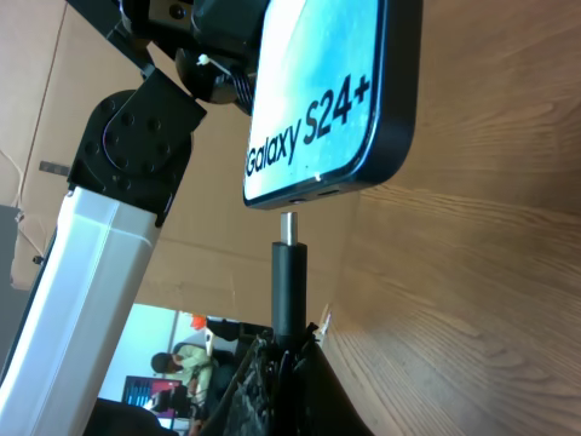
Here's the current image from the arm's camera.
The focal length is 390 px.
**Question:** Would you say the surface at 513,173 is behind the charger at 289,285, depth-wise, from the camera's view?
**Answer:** yes

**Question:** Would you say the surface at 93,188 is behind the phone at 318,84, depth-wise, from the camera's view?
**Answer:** yes

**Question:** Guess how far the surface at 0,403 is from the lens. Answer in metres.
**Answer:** 0.245 m

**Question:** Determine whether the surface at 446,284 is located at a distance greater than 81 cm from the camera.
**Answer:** no

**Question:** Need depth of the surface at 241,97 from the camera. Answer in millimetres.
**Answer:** 230 mm

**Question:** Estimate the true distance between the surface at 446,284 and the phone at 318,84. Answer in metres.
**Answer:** 0.537 m

